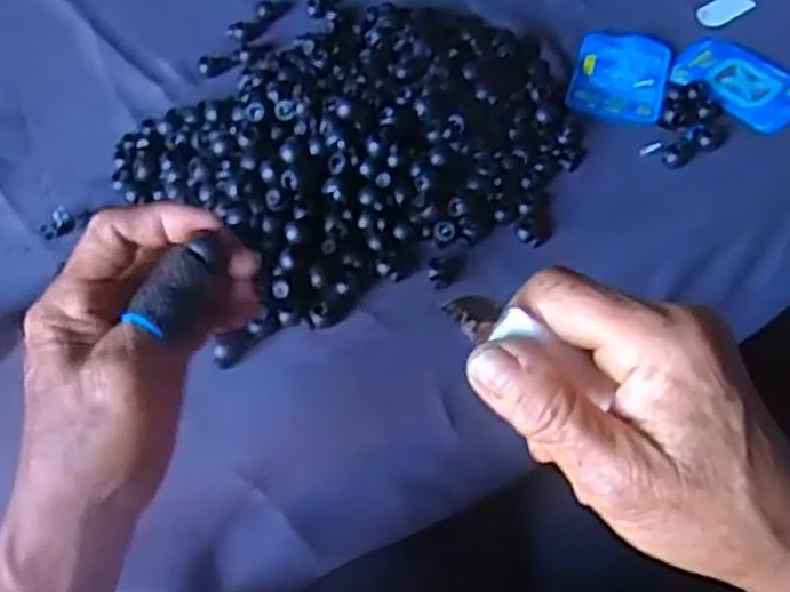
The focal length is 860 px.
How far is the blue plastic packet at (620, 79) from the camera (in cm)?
61.6
